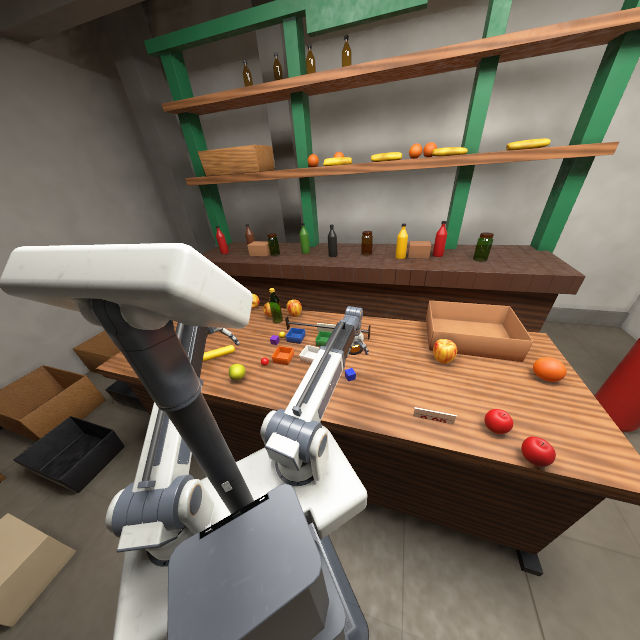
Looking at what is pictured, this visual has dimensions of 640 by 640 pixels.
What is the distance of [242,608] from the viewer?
354 millimetres

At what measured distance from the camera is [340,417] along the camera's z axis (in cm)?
108.3

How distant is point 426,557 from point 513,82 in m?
3.641

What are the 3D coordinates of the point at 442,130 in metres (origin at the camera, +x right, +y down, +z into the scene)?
(1.221, -1.889, 2.427)

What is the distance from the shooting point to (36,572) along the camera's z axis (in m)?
1.297

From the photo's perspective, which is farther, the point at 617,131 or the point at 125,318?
the point at 617,131

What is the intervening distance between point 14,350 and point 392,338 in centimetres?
341.9

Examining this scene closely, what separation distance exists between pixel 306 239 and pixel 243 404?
143.9 cm

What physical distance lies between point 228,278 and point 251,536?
44.9 cm

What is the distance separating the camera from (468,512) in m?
1.249

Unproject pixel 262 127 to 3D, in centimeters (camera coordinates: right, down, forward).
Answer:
(-67.9, -227.5, 287.7)

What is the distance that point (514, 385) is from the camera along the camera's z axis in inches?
45.67

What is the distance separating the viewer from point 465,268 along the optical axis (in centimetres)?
162.4

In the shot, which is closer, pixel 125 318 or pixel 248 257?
pixel 125 318

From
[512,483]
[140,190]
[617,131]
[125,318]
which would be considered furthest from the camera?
[140,190]

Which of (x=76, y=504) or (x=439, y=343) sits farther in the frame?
(x=76, y=504)

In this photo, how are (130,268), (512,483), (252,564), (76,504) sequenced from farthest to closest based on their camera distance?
(76,504) > (512,483) > (252,564) > (130,268)

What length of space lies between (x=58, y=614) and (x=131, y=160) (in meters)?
4.121

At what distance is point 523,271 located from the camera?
59.78 inches

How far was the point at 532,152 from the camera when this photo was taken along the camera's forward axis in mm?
1455

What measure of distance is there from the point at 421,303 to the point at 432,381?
793mm

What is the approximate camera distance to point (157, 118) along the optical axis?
8.859 ft

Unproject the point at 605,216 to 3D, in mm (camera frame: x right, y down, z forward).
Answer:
(2825, -1024, 2409)
